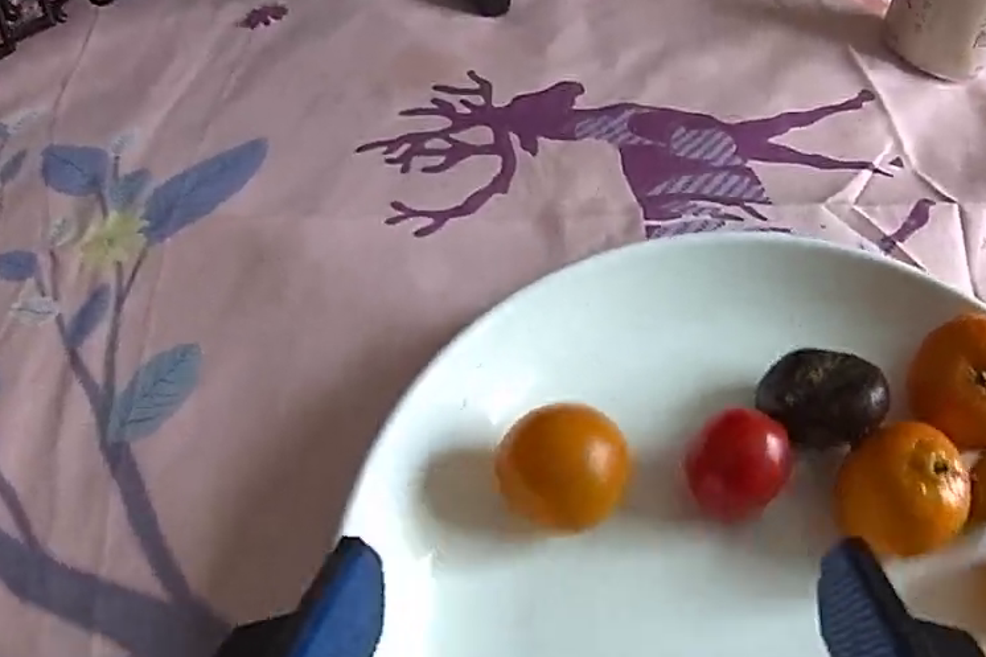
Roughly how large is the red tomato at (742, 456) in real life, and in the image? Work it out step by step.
Real size ≈ 3.3 cm
Endpoints: (706, 512), (770, 416)
Apparent size = √((770 − 706)² + (512 − 416)²) = 115 px
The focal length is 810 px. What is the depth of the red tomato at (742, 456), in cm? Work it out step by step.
Distance from the camera = focal length × real size ÷ apparent size = 810 × 3.3 ÷ 115 = 23.2 cm
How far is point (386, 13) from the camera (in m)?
0.397
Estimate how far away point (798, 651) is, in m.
0.218
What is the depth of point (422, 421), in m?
0.223
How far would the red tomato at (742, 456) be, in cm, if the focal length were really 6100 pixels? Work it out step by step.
Distance from the camera = focal length × real size ÷ apparent size = 6100 × 3.3 ÷ 115 = 175.0 cm
